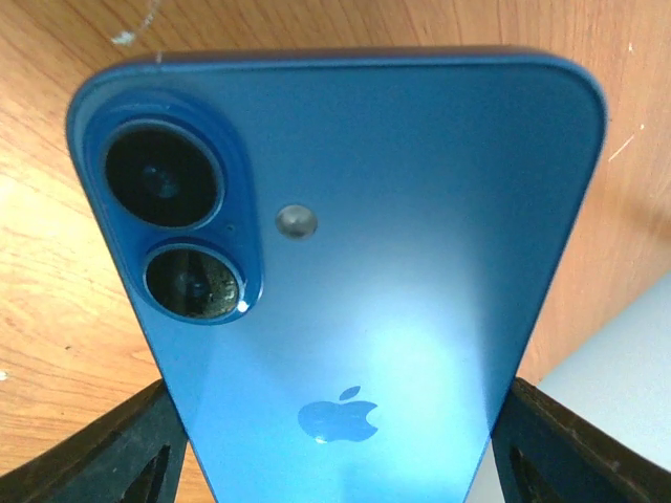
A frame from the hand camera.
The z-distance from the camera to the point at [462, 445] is 0.10 metres.
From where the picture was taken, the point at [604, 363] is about 0.69 metres away.
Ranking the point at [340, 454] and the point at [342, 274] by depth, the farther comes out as the point at [340, 454].
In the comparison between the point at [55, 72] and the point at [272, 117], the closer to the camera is the point at [272, 117].
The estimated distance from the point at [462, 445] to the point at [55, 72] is 0.14 metres.
